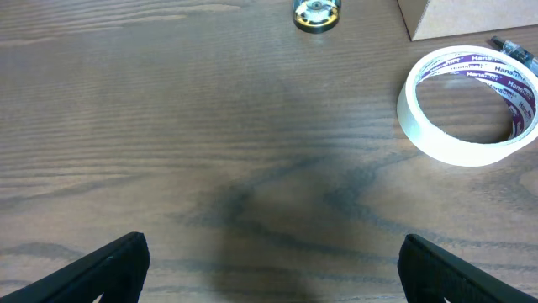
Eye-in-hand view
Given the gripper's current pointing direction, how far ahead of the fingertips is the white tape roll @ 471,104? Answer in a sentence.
Counting only the direction the gripper points, the white tape roll @ 471,104 is ahead of the jaw tips by 136mm.
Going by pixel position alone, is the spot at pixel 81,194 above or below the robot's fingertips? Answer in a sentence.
The spot at pixel 81,194 appears above the robot's fingertips in the picture.
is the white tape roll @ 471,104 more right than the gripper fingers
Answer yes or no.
Yes
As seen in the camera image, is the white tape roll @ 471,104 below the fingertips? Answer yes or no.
No.
